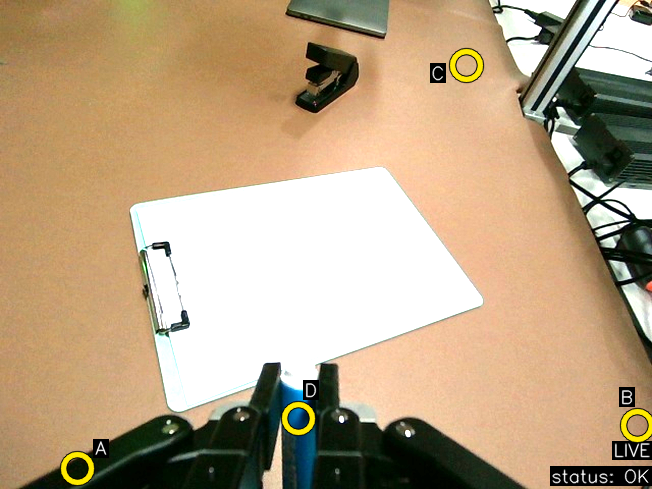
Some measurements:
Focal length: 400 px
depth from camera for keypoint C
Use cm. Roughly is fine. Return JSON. {"result_cm": 80}
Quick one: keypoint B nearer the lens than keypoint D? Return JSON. {"result": false}
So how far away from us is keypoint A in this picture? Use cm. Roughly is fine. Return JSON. {"result_cm": 9}
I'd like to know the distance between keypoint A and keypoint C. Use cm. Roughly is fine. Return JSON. {"result_cm": 89}
